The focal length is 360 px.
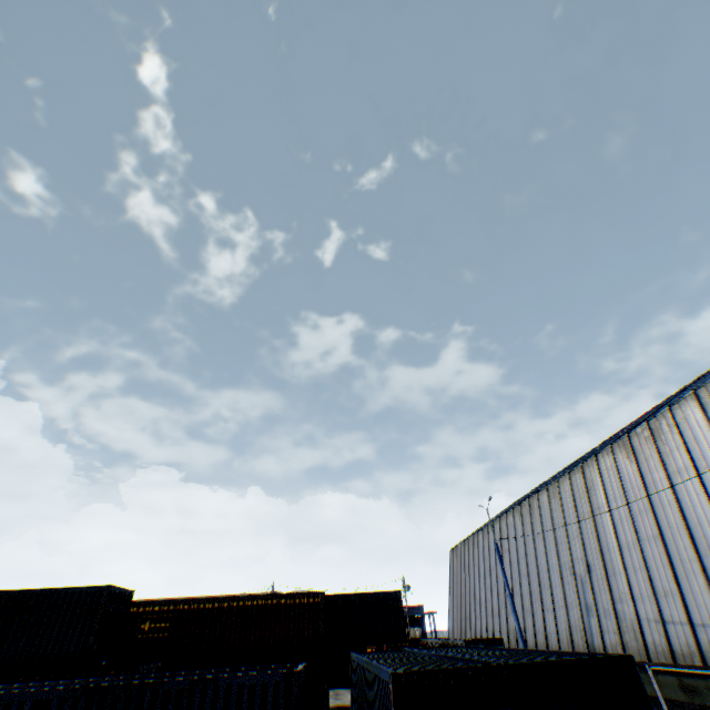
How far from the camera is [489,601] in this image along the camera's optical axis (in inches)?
1249

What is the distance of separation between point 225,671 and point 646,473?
2000 cm

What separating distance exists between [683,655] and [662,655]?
3.67 ft

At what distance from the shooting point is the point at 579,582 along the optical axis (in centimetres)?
2084

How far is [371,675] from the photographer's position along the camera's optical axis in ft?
33.2

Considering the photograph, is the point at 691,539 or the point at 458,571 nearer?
the point at 691,539

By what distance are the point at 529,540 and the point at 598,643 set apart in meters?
8.57

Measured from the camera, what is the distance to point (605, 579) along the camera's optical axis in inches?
740

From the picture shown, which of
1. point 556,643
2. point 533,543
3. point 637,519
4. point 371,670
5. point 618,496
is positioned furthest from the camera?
point 533,543

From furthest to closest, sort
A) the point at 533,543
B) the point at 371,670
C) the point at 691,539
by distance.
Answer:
the point at 533,543 > the point at 691,539 > the point at 371,670

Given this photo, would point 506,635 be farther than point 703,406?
Yes

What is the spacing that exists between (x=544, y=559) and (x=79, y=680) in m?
26.1

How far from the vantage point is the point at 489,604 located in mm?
31641

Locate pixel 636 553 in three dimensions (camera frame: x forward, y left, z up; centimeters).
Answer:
(1733, -1373, -967)

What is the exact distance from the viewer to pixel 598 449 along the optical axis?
23.5 meters

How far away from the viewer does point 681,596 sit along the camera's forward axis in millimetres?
14719

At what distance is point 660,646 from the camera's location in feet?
49.9

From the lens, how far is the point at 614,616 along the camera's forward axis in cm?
1778

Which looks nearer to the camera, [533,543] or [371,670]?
[371,670]

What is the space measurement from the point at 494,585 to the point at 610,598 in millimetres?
15450

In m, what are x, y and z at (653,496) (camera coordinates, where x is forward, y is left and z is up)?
(16.94, -14.26, -6.75)

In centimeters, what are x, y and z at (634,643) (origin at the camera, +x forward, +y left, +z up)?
(1650, -1297, -1343)

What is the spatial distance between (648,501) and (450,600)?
3280 cm
